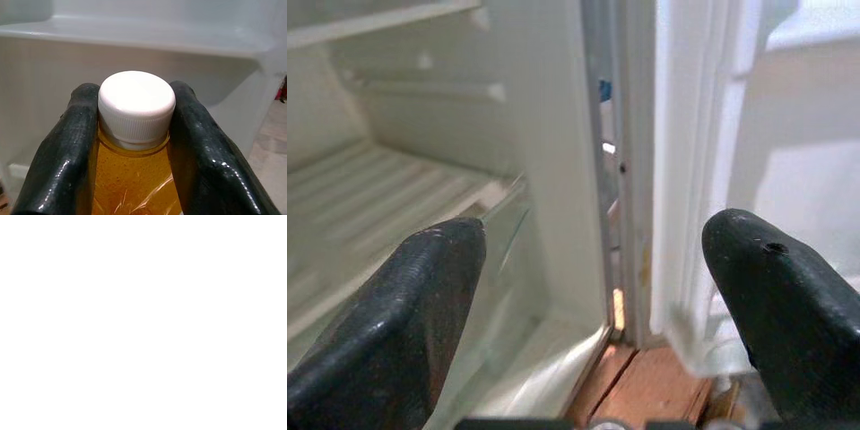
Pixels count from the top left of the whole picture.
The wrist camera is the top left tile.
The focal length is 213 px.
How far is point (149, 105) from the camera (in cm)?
7.1
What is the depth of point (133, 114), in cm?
6.8
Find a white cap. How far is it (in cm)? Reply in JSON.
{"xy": [136, 106], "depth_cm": 7.0}
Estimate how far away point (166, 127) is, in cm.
7.6
